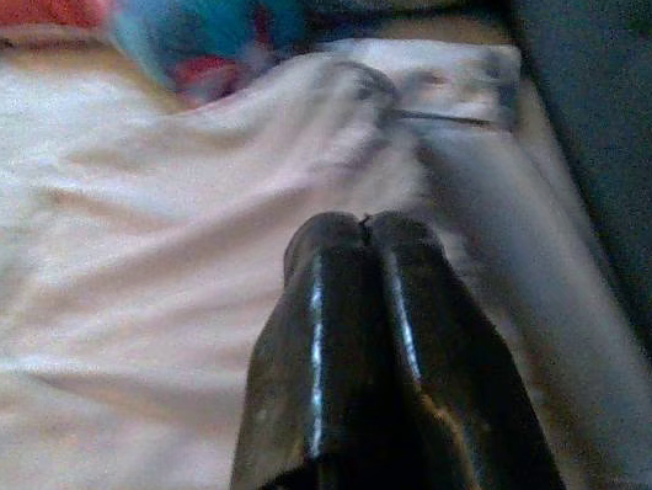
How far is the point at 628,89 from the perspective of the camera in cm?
34.9

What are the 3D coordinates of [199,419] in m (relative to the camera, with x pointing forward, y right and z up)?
(0.263, -0.066, -0.092)

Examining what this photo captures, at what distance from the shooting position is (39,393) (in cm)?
31.0

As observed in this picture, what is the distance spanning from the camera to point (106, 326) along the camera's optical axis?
340 millimetres

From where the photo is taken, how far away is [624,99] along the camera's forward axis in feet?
1.169

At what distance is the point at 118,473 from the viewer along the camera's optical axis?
0.834ft

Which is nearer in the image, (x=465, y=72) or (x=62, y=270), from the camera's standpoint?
(x=62, y=270)

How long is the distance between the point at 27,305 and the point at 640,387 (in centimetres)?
45.8

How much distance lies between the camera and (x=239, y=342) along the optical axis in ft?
0.962

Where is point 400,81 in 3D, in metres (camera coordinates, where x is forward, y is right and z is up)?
(0.589, 0.090, 0.197)

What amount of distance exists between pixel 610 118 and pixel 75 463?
0.439 metres

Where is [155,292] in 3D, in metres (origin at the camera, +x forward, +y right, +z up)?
(0.350, -0.119, -0.033)

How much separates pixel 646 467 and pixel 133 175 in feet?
1.536

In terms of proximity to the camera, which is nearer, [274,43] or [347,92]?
[347,92]

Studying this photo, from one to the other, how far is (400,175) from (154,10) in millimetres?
439

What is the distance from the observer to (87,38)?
37.59 inches

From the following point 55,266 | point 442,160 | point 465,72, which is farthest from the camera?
point 465,72

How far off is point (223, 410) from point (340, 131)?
249 millimetres

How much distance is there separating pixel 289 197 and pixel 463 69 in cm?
35.4

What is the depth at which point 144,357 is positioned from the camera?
1.011 ft

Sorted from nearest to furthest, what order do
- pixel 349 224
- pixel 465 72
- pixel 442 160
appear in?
pixel 349 224, pixel 442 160, pixel 465 72

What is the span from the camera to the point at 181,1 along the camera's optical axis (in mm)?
598

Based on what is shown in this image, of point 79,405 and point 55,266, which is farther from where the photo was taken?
point 55,266
